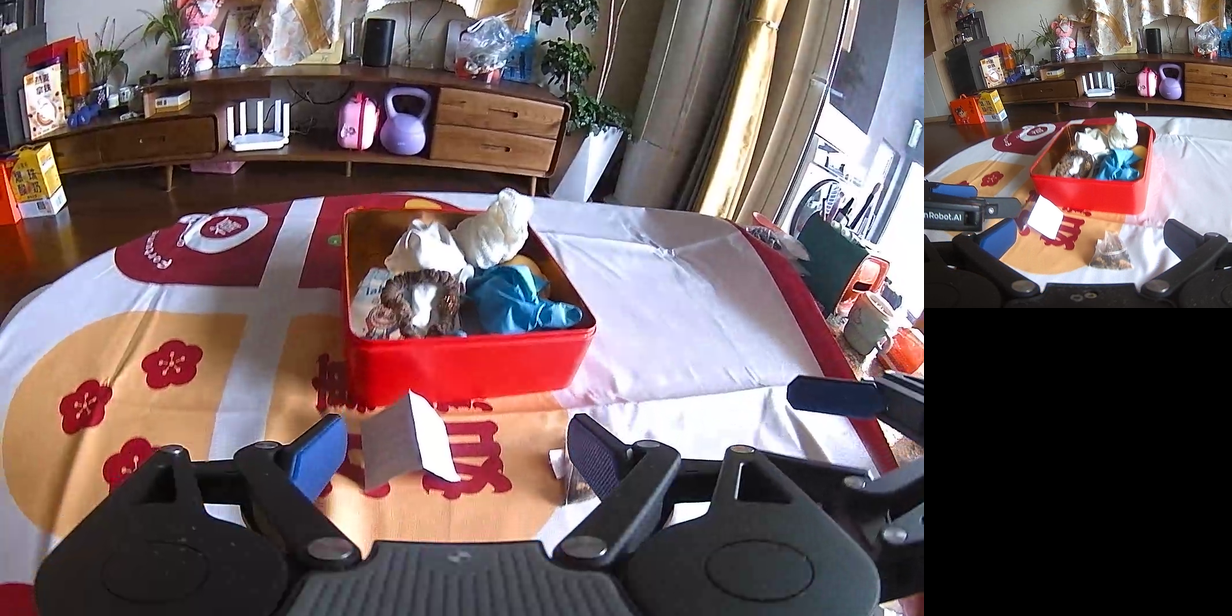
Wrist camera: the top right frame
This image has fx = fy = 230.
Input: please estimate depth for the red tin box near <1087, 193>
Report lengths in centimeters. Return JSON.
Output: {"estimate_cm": 32.9}
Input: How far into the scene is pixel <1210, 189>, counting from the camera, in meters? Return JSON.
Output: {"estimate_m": 0.334}
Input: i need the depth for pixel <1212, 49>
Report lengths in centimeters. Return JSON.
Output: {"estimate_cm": 129.2}
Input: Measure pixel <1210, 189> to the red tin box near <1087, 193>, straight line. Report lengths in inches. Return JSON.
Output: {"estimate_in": 8.3}
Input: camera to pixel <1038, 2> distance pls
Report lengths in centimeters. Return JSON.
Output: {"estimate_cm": 182.5}
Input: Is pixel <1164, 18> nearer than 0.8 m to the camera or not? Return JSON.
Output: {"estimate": false}
